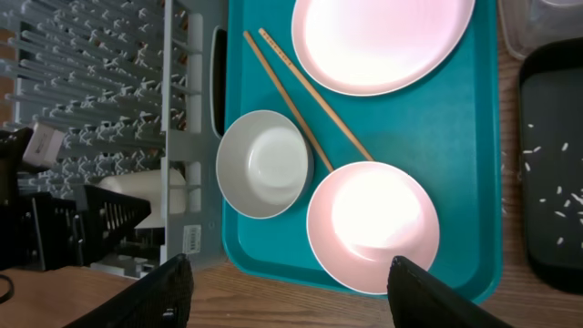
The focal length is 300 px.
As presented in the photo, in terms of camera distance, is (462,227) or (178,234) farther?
(178,234)

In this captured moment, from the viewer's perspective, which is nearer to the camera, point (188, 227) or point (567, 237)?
point (567, 237)

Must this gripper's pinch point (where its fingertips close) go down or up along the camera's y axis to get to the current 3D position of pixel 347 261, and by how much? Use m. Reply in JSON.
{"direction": "down", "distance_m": 0.064}

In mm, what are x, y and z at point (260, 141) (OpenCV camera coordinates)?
(-35, -27, 376)

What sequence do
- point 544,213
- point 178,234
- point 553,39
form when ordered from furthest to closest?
point 178,234, point 544,213, point 553,39

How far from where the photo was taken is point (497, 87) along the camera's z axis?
0.851ft

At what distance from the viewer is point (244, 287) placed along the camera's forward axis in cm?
38.7

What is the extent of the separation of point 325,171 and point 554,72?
22.4 centimetres

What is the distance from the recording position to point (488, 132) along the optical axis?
0.266 m

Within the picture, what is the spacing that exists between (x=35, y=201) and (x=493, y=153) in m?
0.394

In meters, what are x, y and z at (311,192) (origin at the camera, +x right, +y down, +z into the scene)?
(0.027, 0.035, 0.346)

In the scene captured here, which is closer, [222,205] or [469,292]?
[469,292]

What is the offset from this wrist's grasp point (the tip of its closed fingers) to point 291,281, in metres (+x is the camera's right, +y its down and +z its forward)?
(0.004, 0.101, 0.243)

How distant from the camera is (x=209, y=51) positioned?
382 mm

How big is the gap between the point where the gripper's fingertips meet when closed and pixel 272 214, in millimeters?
229

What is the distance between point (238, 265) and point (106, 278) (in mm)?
313

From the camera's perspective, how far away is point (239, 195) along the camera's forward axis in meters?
0.356

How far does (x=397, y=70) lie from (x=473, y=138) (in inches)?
3.92

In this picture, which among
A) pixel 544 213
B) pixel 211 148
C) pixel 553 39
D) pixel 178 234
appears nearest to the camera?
pixel 553 39

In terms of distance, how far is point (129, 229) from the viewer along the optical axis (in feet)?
0.949

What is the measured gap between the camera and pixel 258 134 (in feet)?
1.221

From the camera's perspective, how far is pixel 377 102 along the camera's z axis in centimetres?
32.0

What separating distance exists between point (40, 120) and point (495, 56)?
0.744 meters

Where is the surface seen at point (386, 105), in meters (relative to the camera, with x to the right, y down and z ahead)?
(0.104, -0.061, 0.316)

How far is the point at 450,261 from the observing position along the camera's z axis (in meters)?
0.279

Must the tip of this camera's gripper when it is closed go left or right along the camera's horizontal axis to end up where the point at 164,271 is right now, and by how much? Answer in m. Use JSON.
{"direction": "left", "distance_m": 0.033}

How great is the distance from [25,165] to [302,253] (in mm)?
285
